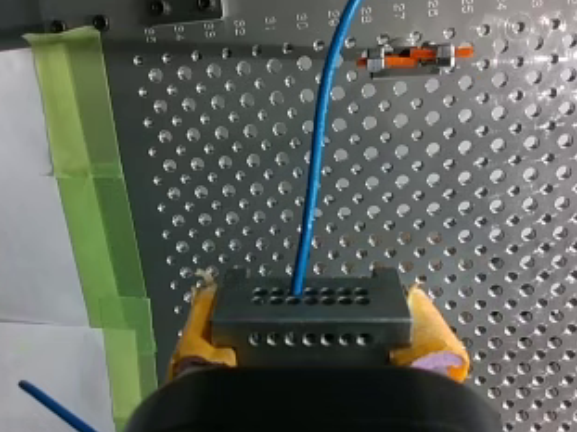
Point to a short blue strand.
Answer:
[54, 406]

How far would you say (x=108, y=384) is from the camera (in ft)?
1.49

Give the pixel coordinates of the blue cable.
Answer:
[314,180]

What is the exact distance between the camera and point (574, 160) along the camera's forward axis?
35.1 centimetres

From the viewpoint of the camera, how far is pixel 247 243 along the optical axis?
1.313ft

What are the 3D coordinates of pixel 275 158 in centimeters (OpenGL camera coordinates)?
(-0.9, 3.9, -38.0)

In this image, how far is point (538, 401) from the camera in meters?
0.40

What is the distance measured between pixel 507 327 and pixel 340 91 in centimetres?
20.1

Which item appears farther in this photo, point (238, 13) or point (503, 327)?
point (503, 327)

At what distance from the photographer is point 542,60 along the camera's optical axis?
33.9 centimetres

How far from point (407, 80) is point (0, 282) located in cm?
34.0

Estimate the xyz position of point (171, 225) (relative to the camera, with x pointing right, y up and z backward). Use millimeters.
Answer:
(-84, -7, -405)

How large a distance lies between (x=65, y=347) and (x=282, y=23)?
30.1 cm

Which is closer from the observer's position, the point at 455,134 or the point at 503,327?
the point at 455,134

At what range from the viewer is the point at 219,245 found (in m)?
0.40

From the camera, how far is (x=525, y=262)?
1.227ft

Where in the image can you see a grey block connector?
(310,306)

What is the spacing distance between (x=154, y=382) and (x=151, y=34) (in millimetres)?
262

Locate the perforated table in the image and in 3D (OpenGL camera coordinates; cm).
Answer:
(555, 225), at (17.5, -0.6, -36.4)

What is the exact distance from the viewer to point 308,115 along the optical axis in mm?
369

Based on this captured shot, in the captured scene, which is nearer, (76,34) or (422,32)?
(422,32)
